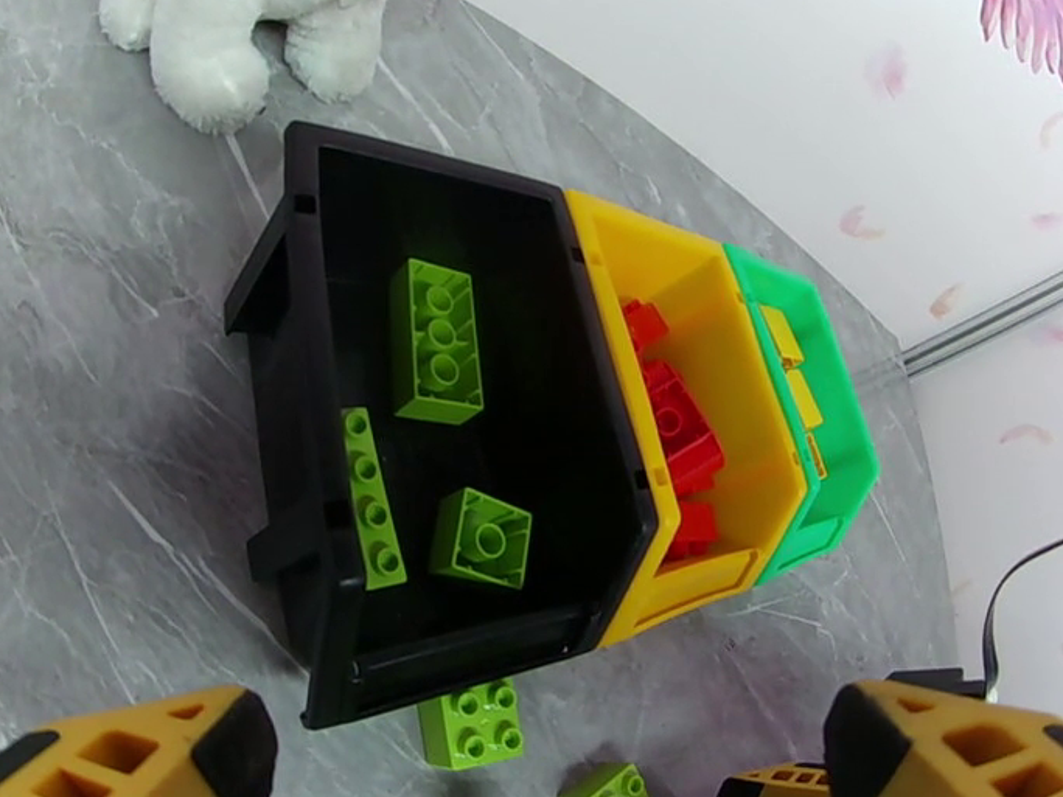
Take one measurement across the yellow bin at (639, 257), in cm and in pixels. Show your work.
True span ~ 18.2 cm
Edges: (677, 229), (707, 603)
Span in pixels = sqrt((707 - 677)**2 + (603 - 229)**2) = 375 px
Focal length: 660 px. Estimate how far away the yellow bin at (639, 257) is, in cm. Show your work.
Distance from the camera = focal length * true span / span in pixels = 660 * 18.2 / 375 = 32.0 cm
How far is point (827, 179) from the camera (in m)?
0.578
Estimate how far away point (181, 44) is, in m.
0.202
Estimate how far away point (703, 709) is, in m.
0.315
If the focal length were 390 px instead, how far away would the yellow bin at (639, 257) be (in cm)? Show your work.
Distance from the camera = focal length * true span / span in pixels = 390 * 18.2 / 375 = 18.9 cm
